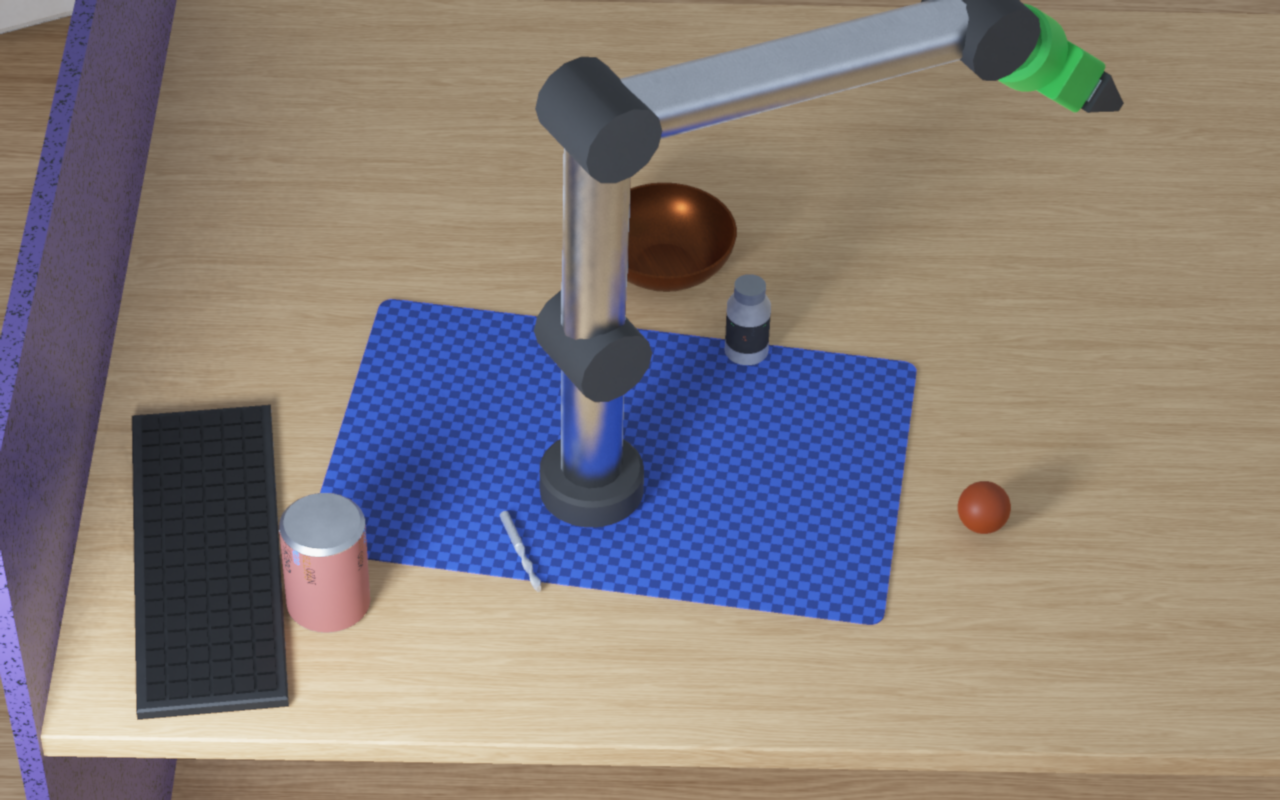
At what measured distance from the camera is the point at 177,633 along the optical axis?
2670 mm

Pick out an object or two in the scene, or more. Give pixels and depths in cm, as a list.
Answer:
- bowl [677, 236]: 305.9 cm

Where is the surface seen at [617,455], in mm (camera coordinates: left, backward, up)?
(20, -2760, -50)

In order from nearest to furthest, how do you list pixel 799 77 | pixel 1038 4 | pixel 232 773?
pixel 799 77 < pixel 232 773 < pixel 1038 4

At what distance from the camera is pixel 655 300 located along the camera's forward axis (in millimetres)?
3001

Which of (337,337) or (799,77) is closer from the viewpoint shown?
(799,77)

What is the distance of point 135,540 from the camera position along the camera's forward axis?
274.9cm

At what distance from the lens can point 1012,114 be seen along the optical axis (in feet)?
10.532

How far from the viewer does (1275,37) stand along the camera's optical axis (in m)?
3.308

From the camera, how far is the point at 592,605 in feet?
8.934

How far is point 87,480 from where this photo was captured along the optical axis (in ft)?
9.239

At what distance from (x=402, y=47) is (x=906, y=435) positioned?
763mm

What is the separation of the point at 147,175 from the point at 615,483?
26.15 inches

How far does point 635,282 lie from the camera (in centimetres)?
297.3

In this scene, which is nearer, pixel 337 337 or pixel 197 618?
pixel 197 618

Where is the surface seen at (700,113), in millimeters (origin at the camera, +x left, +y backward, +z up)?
(-50, -2515, 236)

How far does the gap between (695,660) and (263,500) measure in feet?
1.402

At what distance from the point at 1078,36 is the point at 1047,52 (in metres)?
0.623
